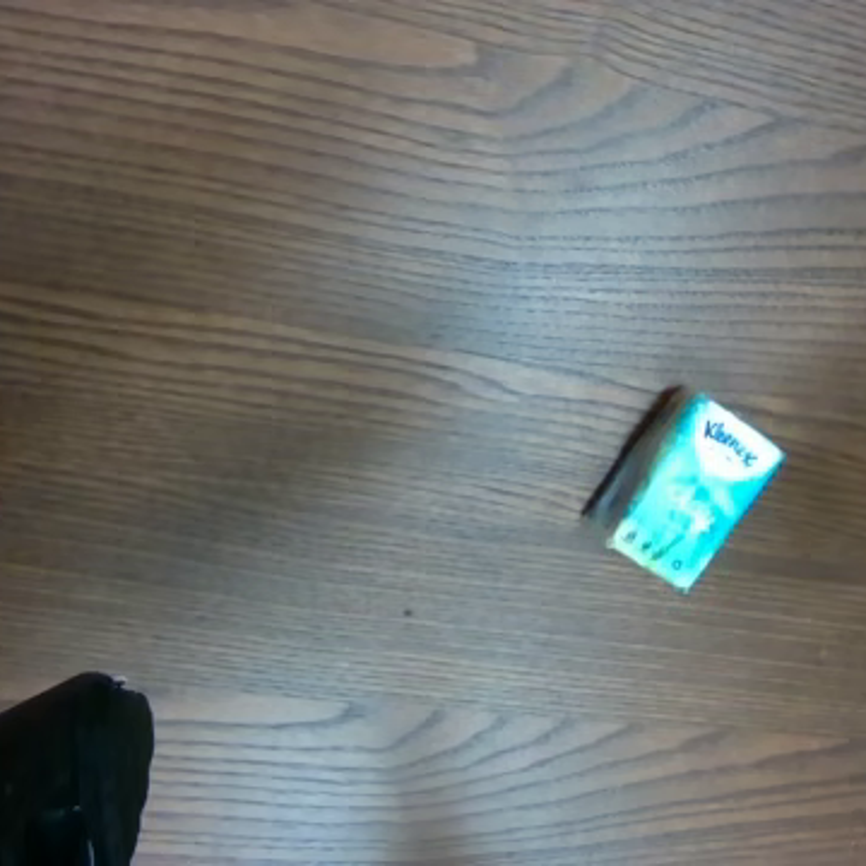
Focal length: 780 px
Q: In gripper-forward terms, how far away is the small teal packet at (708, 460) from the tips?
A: 216mm.
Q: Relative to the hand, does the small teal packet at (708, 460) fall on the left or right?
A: Right.
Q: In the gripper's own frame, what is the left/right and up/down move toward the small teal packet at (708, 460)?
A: 84mm right, 80mm down.
